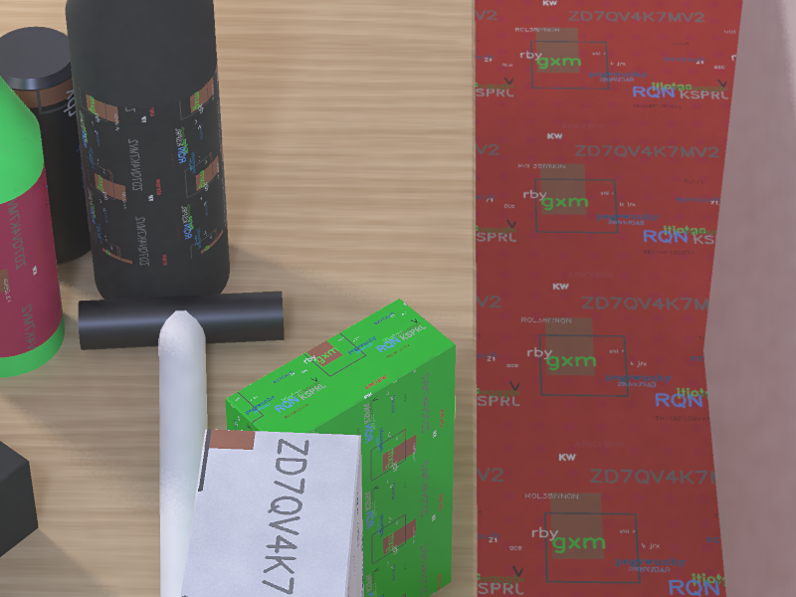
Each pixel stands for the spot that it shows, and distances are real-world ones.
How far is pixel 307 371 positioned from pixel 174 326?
239 millimetres

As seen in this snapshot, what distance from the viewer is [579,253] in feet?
8.068

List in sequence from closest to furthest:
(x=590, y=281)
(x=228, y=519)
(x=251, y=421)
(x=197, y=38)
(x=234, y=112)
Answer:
(x=228, y=519) < (x=251, y=421) < (x=197, y=38) < (x=234, y=112) < (x=590, y=281)

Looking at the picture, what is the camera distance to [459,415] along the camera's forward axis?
1388 millimetres

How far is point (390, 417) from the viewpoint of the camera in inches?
46.70

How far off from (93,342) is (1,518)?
0.467 ft

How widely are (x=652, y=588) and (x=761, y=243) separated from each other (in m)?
0.356

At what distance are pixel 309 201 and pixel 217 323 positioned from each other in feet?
0.434

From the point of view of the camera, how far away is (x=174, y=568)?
1.279 meters

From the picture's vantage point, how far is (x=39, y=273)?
137.4cm

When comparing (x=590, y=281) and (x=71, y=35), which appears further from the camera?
(x=590, y=281)

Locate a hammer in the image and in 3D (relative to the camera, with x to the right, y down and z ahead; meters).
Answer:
(180,385), at (-0.114, 0.046, 1.369)

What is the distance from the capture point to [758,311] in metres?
1.966

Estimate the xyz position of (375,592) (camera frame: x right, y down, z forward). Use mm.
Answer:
(-11, 142, 1261)

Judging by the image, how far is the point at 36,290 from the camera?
54.29 inches

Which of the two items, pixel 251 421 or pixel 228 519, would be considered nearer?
pixel 228 519

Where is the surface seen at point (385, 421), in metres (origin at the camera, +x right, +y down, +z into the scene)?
(-0.006, 0.056, 1.185)

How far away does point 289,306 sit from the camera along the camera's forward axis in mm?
1448
